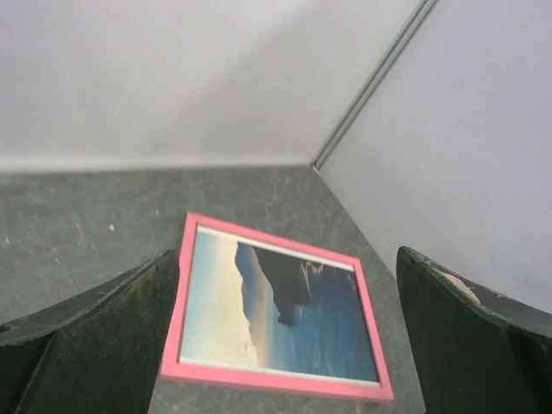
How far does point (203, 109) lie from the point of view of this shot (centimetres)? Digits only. 83.1
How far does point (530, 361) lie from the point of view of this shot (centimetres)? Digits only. 6.3
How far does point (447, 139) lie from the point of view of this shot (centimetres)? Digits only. 87.7
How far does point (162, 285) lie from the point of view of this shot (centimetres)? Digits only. 12.9
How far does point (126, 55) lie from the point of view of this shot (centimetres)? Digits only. 65.9
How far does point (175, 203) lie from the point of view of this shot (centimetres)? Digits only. 81.3
